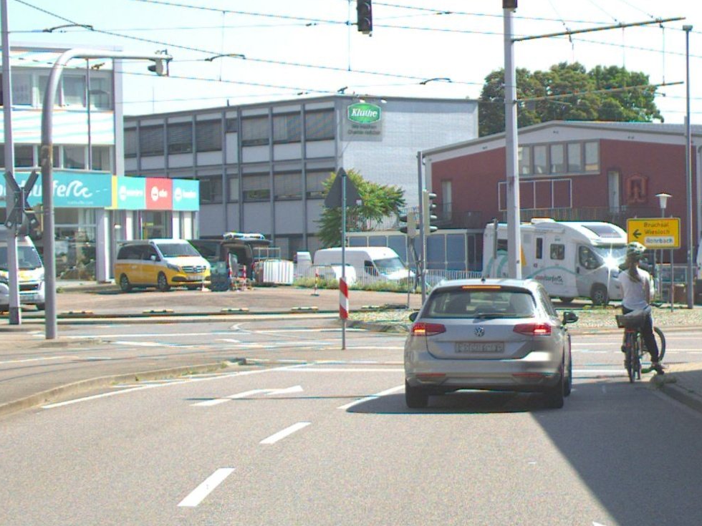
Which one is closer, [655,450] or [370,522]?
[370,522]

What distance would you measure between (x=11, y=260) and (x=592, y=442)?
186 ft

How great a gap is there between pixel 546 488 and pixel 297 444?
468 centimetres

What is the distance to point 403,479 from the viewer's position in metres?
18.3

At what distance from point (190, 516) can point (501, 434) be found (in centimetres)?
831

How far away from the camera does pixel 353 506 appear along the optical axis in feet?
52.9

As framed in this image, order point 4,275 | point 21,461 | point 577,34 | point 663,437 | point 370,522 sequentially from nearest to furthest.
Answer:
1. point 370,522
2. point 21,461
3. point 663,437
4. point 577,34
5. point 4,275

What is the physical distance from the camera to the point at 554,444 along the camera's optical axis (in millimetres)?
21738

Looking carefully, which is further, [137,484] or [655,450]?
[655,450]

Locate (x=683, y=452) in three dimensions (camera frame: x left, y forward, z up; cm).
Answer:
(-283, 2077, -160)

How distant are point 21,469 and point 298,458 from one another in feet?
7.58

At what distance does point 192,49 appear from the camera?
60736 millimetres

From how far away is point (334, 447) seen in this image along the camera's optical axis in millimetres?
21478

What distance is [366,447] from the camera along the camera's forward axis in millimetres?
21479

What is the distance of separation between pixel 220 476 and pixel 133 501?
196 centimetres

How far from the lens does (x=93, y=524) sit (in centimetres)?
1494

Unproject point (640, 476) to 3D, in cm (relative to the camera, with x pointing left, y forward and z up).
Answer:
(-220, 1853, -161)

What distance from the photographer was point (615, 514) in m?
15.6

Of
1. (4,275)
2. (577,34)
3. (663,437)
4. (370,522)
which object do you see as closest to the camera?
(370,522)

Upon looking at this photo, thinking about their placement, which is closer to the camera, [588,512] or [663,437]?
[588,512]

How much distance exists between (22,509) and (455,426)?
30.4 ft

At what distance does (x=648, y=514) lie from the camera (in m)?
15.5

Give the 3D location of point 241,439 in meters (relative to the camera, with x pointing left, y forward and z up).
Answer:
(1.01, 22.52, -1.61)
